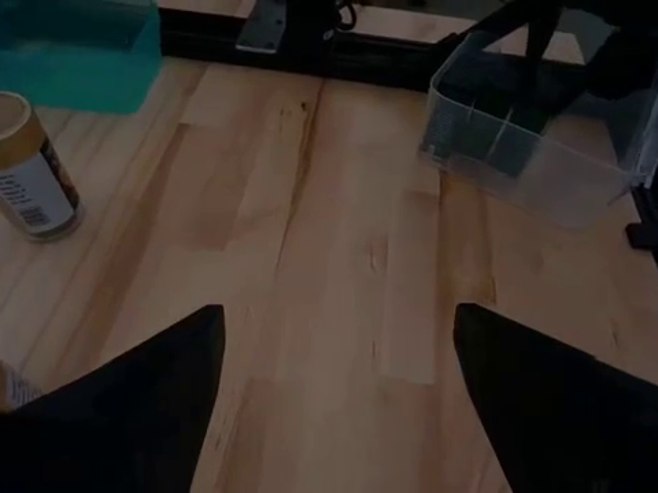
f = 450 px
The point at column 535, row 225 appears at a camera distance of 430 mm.
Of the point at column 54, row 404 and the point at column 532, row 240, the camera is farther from the point at column 532, row 240.
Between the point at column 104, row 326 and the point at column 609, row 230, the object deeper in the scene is the point at column 609, row 230.
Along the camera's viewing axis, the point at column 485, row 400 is 94 mm out.
